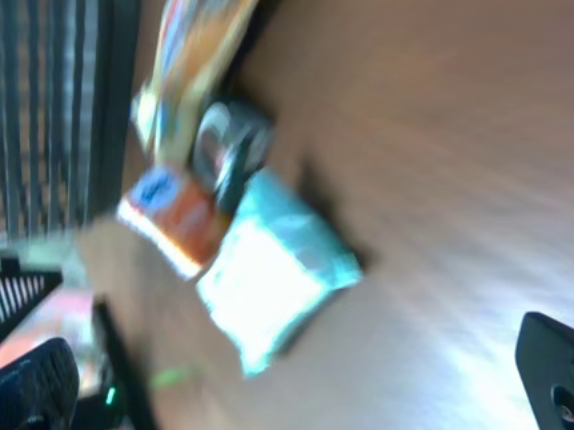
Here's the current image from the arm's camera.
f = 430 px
Could you check which is nearer to the camera, the point at 473,389 or the point at 181,248?
=> the point at 473,389
Say how far the point at 101,157 is from the point at 40,0.
=> about 0.192 meters
Is the point at 40,0 or the point at 101,157 the nearer one?
=> the point at 40,0
